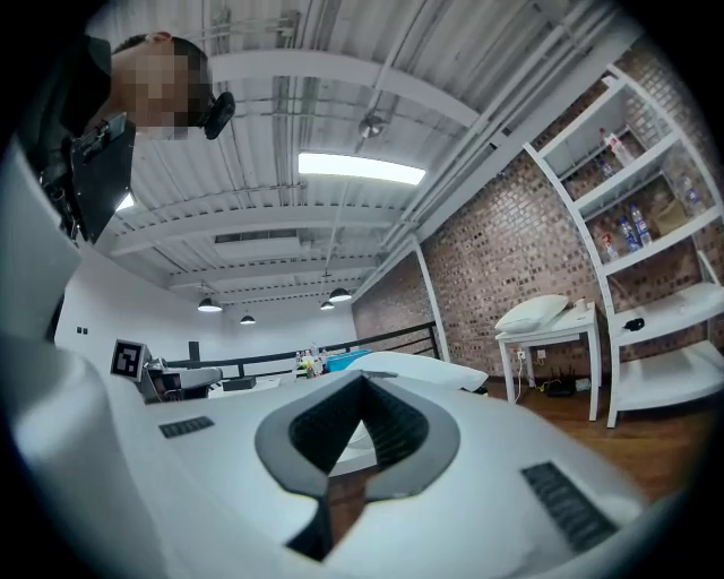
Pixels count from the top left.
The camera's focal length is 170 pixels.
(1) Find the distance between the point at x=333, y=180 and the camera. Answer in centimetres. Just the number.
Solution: 202.4
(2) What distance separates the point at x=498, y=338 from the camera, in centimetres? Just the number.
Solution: 120.5
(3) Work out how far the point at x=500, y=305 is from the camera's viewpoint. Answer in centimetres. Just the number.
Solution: 168.9
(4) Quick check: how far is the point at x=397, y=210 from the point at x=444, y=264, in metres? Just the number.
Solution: 1.225
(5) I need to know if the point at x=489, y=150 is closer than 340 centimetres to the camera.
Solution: Yes
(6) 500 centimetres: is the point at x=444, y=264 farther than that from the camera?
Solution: No
